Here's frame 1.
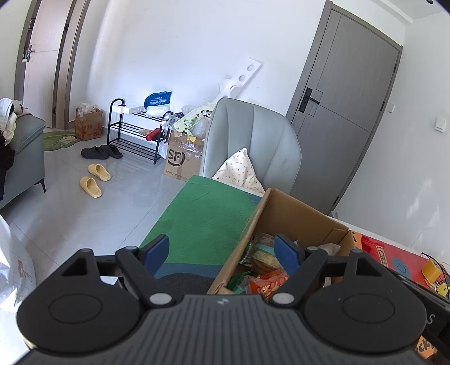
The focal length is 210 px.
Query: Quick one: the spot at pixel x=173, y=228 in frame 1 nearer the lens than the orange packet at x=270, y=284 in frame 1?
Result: No.
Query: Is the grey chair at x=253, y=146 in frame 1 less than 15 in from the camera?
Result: No.
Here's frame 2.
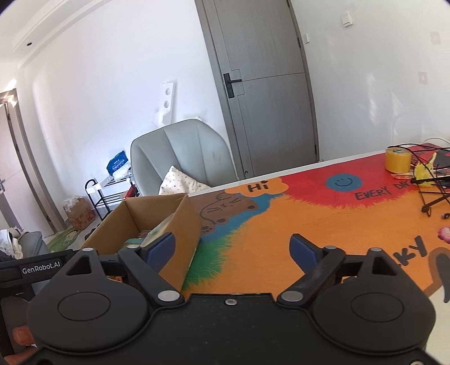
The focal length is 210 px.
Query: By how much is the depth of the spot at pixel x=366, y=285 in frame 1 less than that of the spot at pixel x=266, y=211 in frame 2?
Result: 15.0 in.
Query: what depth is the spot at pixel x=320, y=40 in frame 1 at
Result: Roughly 51.7 in.
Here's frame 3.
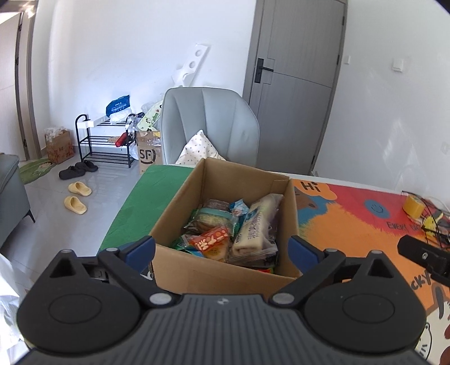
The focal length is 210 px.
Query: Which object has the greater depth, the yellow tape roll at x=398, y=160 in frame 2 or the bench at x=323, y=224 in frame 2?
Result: The yellow tape roll.
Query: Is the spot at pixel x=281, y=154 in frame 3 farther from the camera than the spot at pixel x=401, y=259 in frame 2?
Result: Yes.
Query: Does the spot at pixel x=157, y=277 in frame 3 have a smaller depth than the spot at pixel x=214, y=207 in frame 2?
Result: Yes.
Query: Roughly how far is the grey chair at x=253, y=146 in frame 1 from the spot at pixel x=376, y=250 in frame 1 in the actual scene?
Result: Roughly 25.1 in.
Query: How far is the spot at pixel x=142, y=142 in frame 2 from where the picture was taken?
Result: Roughly 35.0 in.
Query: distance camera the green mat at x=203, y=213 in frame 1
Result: Roughly 15.0 in.
